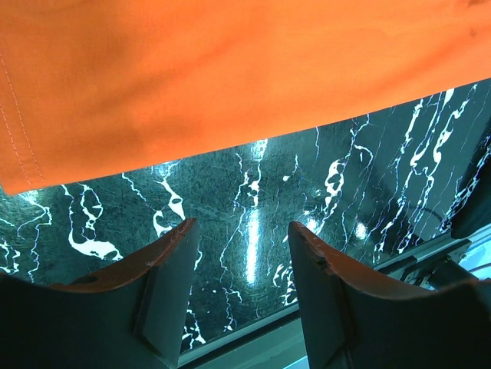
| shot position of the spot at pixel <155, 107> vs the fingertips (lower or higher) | higher |
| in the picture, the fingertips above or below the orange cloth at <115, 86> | below |
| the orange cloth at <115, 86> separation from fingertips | 0.099 meters |
